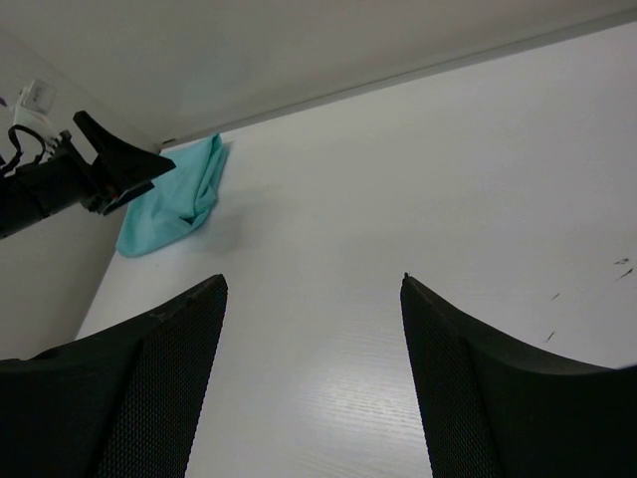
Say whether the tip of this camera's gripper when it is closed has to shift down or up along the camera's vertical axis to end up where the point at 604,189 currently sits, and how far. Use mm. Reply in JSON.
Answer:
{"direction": "up", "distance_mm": 62}

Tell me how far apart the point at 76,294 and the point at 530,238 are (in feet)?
2.620

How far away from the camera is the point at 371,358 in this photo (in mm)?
398

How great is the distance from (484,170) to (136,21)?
56.8 centimetres

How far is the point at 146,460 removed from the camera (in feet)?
0.284

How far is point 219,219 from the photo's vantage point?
2.094 ft

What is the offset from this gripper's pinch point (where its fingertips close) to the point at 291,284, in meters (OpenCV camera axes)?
(-0.040, 0.042, 0.349)

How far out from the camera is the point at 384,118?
0.554 m

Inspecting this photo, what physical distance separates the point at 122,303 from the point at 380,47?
0.590 metres

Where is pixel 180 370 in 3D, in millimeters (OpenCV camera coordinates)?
(-40, 37, 105)

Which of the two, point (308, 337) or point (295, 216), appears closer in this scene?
point (308, 337)

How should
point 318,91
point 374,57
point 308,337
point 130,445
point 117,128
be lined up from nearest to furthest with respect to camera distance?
point 130,445
point 308,337
point 374,57
point 318,91
point 117,128

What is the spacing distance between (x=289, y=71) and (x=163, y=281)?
0.403 metres

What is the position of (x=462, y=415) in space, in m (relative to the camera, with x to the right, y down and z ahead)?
(0.028, 0.038, 0.082)

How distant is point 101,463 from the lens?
7.2 centimetres

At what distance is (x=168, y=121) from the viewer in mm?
833

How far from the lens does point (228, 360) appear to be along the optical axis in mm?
492

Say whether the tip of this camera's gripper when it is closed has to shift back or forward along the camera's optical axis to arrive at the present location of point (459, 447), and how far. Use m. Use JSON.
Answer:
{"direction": "back", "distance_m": 0.065}

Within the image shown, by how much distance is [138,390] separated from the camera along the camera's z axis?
0.082m

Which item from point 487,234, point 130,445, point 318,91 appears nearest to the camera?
point 130,445

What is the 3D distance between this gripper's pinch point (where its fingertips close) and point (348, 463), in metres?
0.288

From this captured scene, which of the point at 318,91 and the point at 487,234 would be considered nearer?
the point at 487,234

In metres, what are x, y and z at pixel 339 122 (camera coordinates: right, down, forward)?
(0.019, -0.173, 0.598)

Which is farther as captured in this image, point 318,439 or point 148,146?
point 148,146

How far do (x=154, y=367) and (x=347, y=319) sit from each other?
355 mm

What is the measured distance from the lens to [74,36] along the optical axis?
2.165 ft

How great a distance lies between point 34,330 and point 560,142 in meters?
0.869
